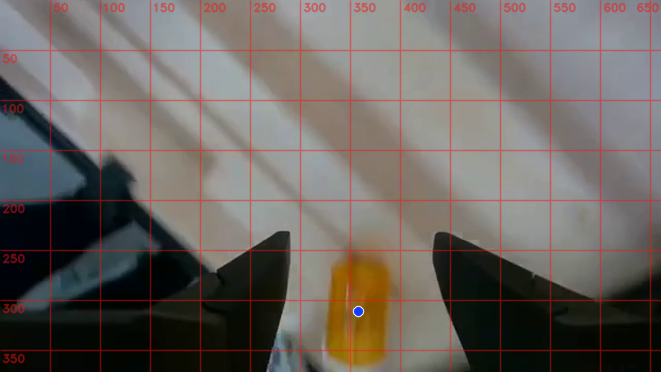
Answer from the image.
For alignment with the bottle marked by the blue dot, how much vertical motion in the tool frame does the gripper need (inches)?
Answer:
3.7 in down.
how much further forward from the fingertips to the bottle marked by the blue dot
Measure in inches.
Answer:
3.1 in.
